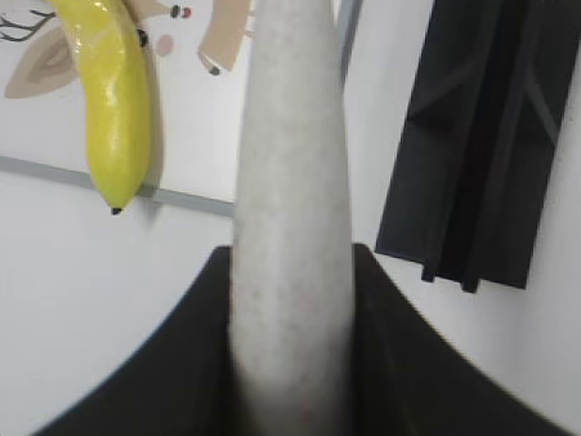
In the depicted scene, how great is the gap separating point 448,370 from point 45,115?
36.5 cm

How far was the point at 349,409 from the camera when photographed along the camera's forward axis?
3.74 inches

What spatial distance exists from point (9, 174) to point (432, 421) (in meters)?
0.387

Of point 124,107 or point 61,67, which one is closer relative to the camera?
point 124,107

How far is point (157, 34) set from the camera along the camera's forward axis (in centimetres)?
37.2

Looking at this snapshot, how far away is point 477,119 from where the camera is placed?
0.724 feet

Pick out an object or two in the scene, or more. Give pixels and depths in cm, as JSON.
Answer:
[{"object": "black knife stand", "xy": [490, 124], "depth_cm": 21.9}]

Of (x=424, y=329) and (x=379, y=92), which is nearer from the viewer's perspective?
(x=424, y=329)

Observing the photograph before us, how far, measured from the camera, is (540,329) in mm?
326

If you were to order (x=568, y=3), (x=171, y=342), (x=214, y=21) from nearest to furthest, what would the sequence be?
(x=171, y=342), (x=568, y=3), (x=214, y=21)

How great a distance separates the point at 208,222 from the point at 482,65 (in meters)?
0.201

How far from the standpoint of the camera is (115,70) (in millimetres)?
347

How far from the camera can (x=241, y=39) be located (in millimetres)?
360

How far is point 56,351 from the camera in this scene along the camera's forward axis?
0.392 metres

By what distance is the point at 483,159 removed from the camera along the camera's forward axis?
221 mm

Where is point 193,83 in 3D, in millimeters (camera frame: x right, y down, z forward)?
(-57, -79, 366)

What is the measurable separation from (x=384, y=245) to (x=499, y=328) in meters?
0.071

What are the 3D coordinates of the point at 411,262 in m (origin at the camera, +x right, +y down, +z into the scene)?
(0.065, 0.024, 0.341)
